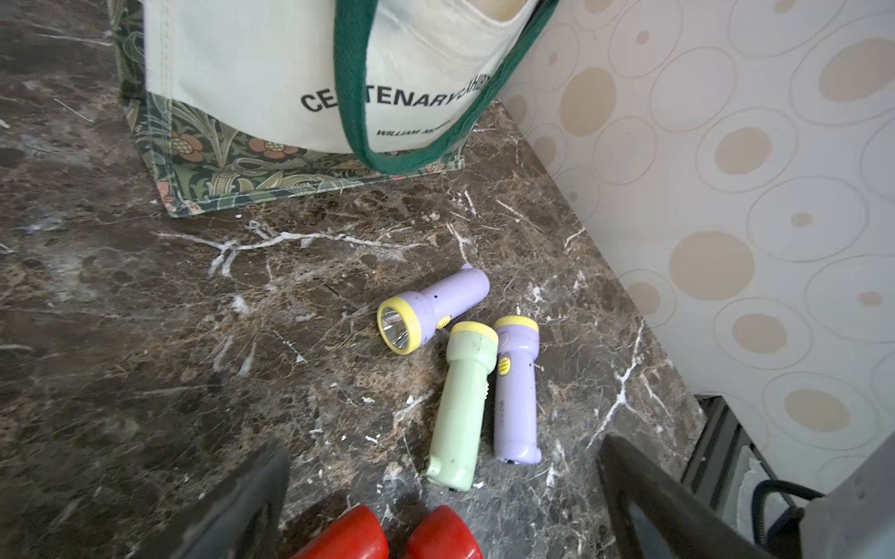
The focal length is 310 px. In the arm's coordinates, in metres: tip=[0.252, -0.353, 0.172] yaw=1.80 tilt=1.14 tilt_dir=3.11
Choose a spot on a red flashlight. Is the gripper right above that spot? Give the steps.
Red flashlight: pixel (443, 538)
Going straight down, the gripper lands at: (329, 486)
Error right in the picture ≈ 0.066 m
Error up in the picture ≈ -0.027 m
Picture right, in the arm's axes = (cos(yaw), sin(yaw)) = (cos(1.80), sin(1.80)) = (-0.227, 0.974)
Picture up, in the arm's axes = (-sin(yaw), cos(yaw)) = (-0.974, -0.227)
Move = error right × picture right + error up × picture up = 0.066 × (-0.227, 0.974) + (-0.027) × (-0.974, -0.227) = (0.011, 0.070) m
Goal = tip + move = (0.252, -0.353) + (0.011, 0.070) = (0.263, -0.283) m
Distance to move = √(0.011² + 0.070²) = 0.071 m
Lined up (within 0.02 m)? 0.071 ≥ 0.02, so no
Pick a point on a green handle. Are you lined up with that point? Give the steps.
Green handle: pixel (349, 57)
Going straight down, the gripper lands at: (329, 486)
Error right in the picture ≈ -0.059 m, ignoring height (the point only appears right of the landing spot because of the viewpoint)
Error up in the picture ≈ 0.161 m
Picture right, in the arm's axes = (cos(yaw), sin(yaw)) = (cos(1.80), sin(1.80)) = (-0.227, 0.974)
Picture up, in the arm's axes = (-sin(yaw), cos(yaw)) = (-0.974, -0.227)
Move = error right × picture right + error up × picture up = -0.059 × (-0.227, 0.974) + 0.161 × (-0.974, -0.227) = (-0.143, -0.094) m
Goal = tip + move = (0.252, -0.353) + (-0.143, -0.094) = (0.109, -0.447) m
Distance to move = √((-0.143)² + (-0.094)²) = 0.171 m
Lined up (within 0.02 m)? 0.171 ≥ 0.02, so no
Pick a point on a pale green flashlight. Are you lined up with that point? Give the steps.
Pale green flashlight: pixel (452, 451)
Going straight down, the gripper lands at: (329, 486)
Error right in the picture ≈ 0.076 m
Error up in the picture ≈ 0.020 m
Picture right, in the arm's axes = (cos(yaw), sin(yaw)) = (cos(1.80), sin(1.80)) = (-0.227, 0.974)
Picture up, in the arm's axes = (-sin(yaw), cos(yaw)) = (-0.974, -0.227)
Move = error right × picture right + error up × picture up = 0.076 × (-0.227, 0.974) + 0.020 × (-0.974, -0.227) = (-0.037, 0.069) m
Goal = tip + move = (0.252, -0.353) + (-0.037, 0.069) = (0.215, -0.284) m
Distance to move = √((-0.037)² + 0.069²) = 0.078 m
Lined up (within 0.02 m)? 0.078 ≥ 0.02, so no
